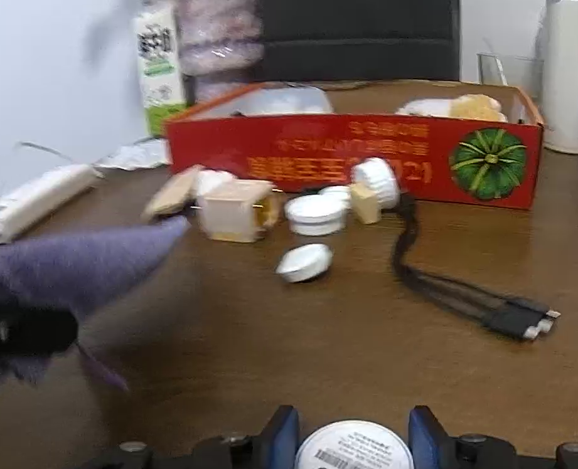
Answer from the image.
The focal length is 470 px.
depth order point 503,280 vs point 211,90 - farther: Point 211,90.
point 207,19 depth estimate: 59.8 centimetres.
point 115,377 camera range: 21.0 centimetres.
